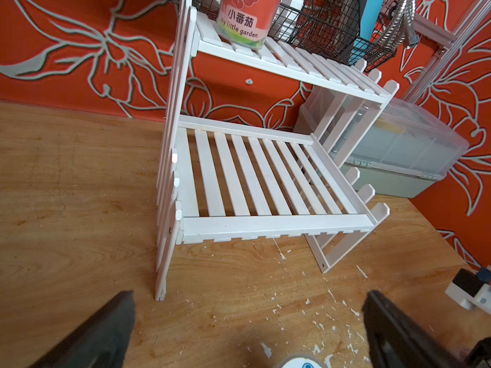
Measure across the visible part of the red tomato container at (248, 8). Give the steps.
True size ≈ 5.5 cm
Edge pixels: (221, 1), (276, 11)
Size in the image = √((276 - 221)² + (11 - 1)²) = 56 px
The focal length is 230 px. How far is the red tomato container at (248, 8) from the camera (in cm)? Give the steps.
Depth = focal length × true size / size in the image = 230 × 5.5 / 56 = 22.6 cm
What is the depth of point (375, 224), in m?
0.336
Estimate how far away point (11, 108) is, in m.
0.447
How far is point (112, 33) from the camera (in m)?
0.462
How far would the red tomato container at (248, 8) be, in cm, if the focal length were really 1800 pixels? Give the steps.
Depth = focal length × true size / size in the image = 1800 × 5.5 / 56 = 176.8 cm
